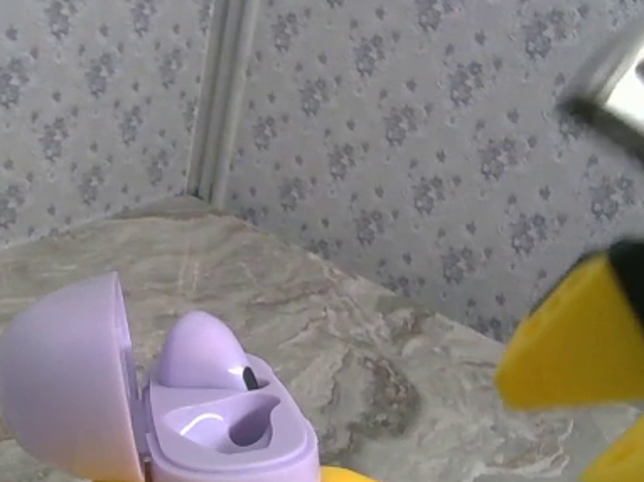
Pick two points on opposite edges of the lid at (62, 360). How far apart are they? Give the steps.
True span ≈ 2.2 cm
Endpoints: (52, 293), (79, 475)
Span in pixels = √((79 - 52)² + (475 - 293)²) = 184 px
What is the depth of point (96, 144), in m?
0.762
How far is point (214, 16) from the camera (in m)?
0.829
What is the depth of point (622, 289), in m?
0.243
